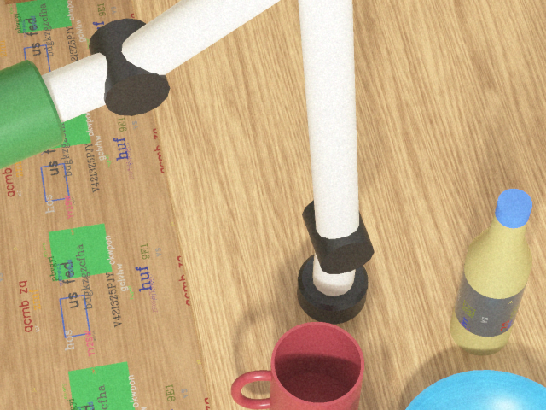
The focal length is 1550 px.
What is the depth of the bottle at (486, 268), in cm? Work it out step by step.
Actual size ≈ 5.9 cm
Edge pixels: (464, 262), (527, 281)
Size in the image = sqrt((527 - 464)^2 + (281 - 262)^2) = 66 px
Depth = focal length * actual size / size in the image = 1550 * 5.9 / 66 = 138.6 cm
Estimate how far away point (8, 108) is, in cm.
118.3
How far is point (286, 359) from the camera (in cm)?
145.2
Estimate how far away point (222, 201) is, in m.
1.609
